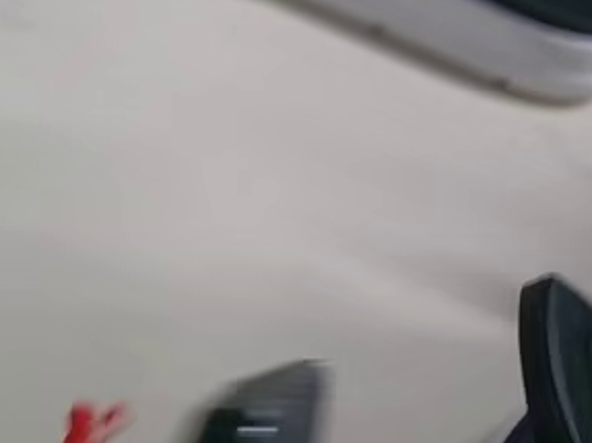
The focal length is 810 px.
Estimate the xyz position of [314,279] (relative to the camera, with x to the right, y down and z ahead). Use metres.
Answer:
(0.005, 0.014, 0.192)

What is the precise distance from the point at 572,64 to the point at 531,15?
0.073 ft

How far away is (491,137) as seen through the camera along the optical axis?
0.260m

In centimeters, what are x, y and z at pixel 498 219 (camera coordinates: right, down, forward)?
(5.7, -0.1, 22.7)

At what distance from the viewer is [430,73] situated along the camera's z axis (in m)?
0.279

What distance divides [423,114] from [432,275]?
0.074 metres

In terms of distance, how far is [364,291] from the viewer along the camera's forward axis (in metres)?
0.193

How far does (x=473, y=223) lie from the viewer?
223 millimetres

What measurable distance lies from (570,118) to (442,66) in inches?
1.91

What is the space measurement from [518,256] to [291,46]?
103 mm

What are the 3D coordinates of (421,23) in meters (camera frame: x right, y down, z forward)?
(0.043, -0.066, 0.278)

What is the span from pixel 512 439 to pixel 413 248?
0.064 meters

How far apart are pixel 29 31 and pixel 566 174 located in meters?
0.161

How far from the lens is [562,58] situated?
0.899 ft

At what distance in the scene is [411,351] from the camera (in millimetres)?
182

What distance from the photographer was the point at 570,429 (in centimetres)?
8.2

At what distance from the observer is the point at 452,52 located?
0.280 meters

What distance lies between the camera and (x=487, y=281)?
0.674ft
